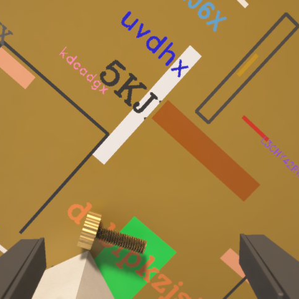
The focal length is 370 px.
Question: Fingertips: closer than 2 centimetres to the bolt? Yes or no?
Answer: no

